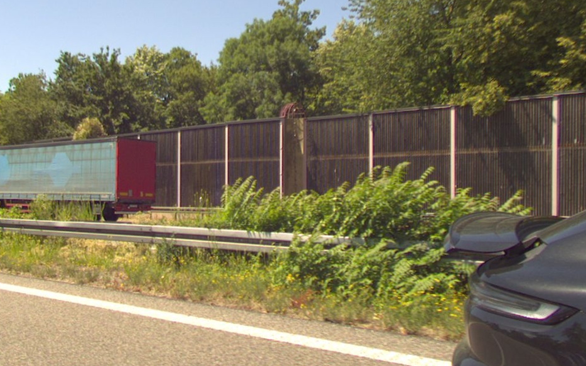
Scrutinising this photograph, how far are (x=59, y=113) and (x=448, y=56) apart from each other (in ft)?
93.3

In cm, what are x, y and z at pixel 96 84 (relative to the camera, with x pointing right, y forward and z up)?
(-1469, 4514, 719)

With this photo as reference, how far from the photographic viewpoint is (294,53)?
53.3m

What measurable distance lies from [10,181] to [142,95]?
1739 cm

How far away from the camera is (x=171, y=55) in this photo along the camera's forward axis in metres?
72.5

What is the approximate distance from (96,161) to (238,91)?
25.4m

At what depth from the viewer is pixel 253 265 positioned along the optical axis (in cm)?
930

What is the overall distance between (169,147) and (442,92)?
16.1 metres

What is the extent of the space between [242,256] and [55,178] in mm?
24096

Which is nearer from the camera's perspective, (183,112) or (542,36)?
(542,36)

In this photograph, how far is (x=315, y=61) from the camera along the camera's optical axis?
54.7 metres

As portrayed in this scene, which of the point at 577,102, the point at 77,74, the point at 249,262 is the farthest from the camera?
the point at 77,74

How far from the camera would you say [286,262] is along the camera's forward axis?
8.48 meters

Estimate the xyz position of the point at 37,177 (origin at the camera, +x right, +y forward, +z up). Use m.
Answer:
(-13.46, 31.53, 0.29)

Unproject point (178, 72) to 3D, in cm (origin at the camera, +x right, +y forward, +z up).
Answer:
(-1299, 6934, 1207)

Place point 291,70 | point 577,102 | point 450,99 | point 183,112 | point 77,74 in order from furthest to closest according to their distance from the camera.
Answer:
point 183,112 > point 291,70 > point 77,74 > point 450,99 > point 577,102

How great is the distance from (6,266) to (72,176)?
20702mm

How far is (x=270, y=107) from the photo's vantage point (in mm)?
51079

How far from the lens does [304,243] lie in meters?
8.86

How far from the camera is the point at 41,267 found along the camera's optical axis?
34.6 ft

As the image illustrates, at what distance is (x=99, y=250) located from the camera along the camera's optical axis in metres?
11.4

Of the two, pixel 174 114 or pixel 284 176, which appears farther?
pixel 174 114

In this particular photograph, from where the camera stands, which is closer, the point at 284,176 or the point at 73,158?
the point at 73,158
